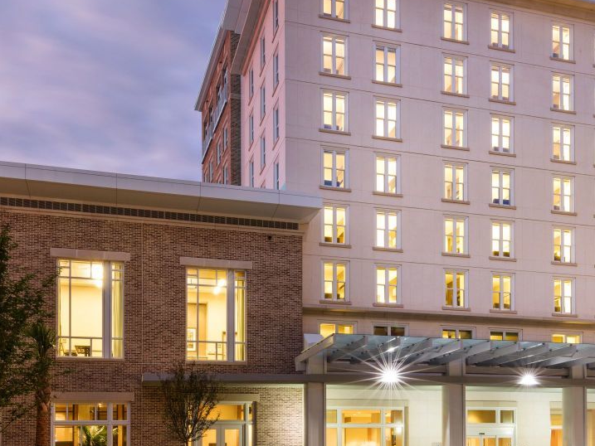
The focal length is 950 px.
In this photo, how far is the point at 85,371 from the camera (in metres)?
35.5

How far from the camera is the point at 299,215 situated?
127 feet

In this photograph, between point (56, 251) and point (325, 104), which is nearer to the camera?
point (56, 251)

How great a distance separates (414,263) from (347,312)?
13.4ft

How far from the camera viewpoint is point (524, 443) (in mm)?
42976

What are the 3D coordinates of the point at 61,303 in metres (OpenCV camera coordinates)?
(-8.63, 2.97, 35.97)

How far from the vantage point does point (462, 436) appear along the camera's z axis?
36876 millimetres

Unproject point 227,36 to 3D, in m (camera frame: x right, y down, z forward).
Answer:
(-4.37, -11.75, 60.39)

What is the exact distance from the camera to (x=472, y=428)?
41882 mm

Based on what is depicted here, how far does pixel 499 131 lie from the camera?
44.8 meters

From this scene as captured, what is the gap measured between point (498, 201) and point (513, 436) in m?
10.8

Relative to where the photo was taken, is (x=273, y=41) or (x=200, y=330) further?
(x=273, y=41)

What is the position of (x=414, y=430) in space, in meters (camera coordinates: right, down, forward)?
(5.06, 9.00, 41.00)

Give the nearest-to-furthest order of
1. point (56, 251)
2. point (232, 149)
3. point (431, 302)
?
point (56, 251)
point (431, 302)
point (232, 149)

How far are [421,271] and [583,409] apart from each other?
9182 millimetres

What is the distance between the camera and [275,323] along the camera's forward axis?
3817 centimetres

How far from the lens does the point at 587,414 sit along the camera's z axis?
133ft

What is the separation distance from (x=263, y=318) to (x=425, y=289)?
825cm

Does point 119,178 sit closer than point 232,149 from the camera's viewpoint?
Yes

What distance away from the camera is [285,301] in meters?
38.4

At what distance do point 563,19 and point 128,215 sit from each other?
2410 cm

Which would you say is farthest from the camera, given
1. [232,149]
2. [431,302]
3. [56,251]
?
[232,149]

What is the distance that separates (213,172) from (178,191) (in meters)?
32.4
